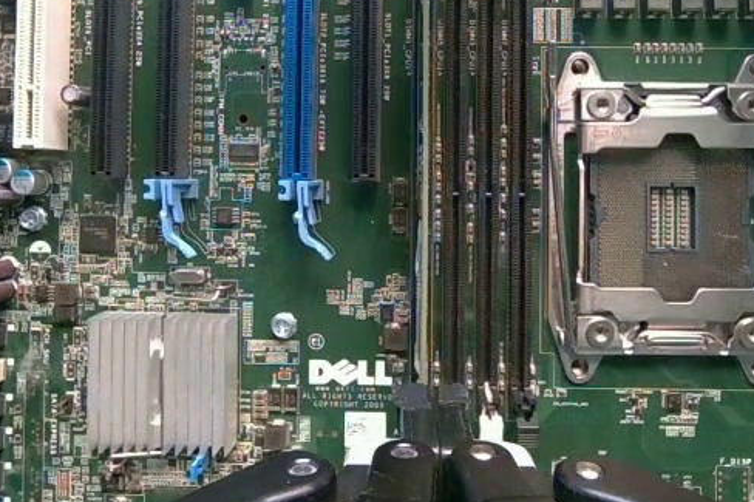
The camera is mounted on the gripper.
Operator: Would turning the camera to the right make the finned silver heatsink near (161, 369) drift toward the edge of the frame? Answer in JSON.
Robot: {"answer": "yes"}
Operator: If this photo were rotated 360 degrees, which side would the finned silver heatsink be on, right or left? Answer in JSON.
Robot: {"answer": "left"}
